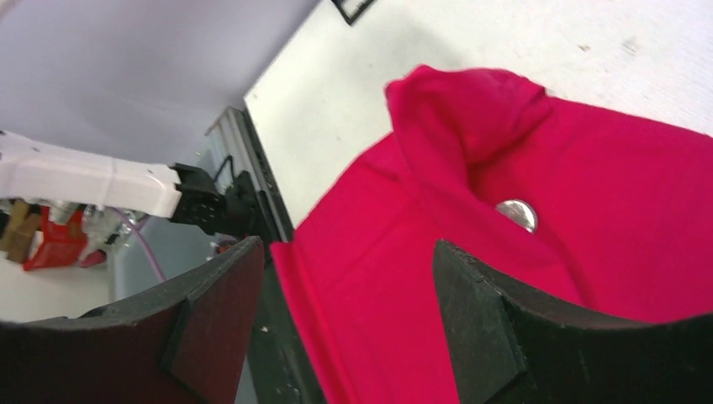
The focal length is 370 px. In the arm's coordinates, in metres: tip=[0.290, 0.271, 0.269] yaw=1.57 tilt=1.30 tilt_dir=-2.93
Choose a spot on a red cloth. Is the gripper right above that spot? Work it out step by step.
Red cloth: at (491, 142)
Spot straight below the gripper: (516, 296)
Gap right in the picture ≈ 0.009 m (measured in the arm's xy plane; from this camera angle, the point appears left of the landing spot)
Gap up in the picture ≈ 0.142 m
Picture right, in the arm's axes = (cos(yaw), sin(yaw)) = (cos(1.57), sin(1.57)) = (0.001, 1.000)
Picture up, in the arm's axes = (-sin(yaw), cos(yaw)) = (-1.000, 0.001)
Move = gap right × picture right + gap up × picture up = 0.009 × (0.001, 1.000) + 0.142 × (-1.000, 0.001) = (-0.142, 0.009) m
Goal = tip + move = (0.290, 0.271) + (-0.142, 0.009) = (0.148, 0.280) m
Length of the move = √((-0.142)² + 0.009²) = 0.142 m
Lined up (within 0.02 m)? 0.142 ≥ 0.02, so no
